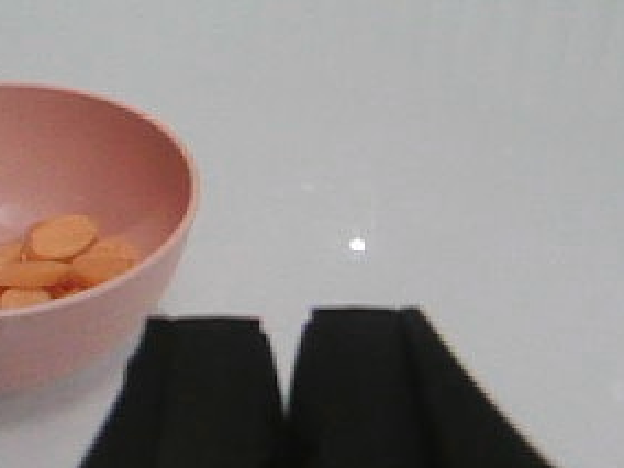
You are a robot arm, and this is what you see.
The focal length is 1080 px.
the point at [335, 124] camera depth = 519mm
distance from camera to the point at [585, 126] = 542mm
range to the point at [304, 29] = 605mm
